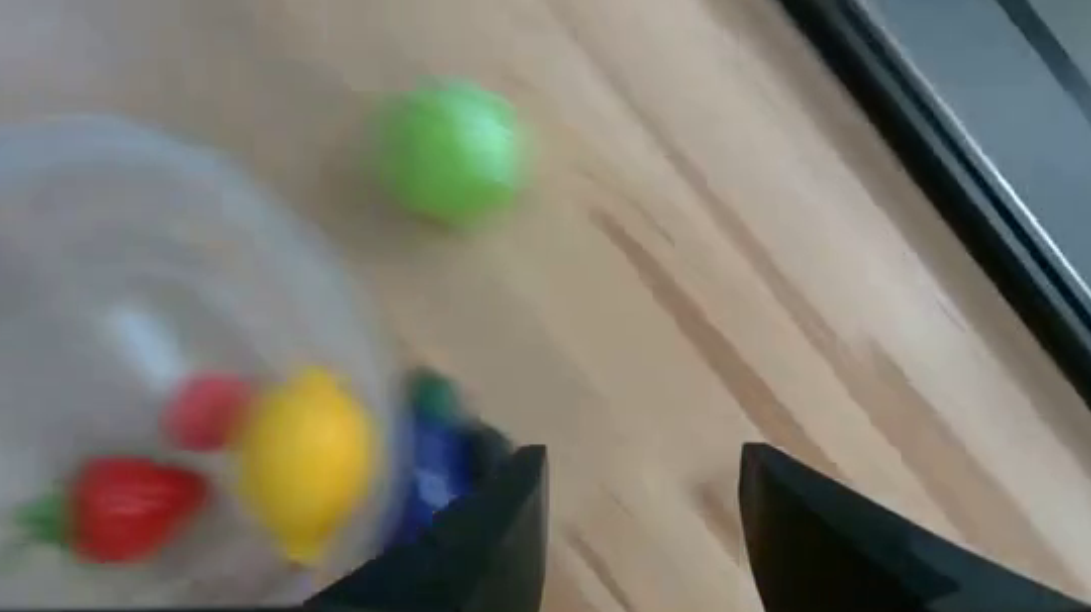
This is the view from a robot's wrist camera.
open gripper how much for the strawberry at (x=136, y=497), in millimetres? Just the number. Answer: 33
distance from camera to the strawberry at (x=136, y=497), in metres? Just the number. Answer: 0.200
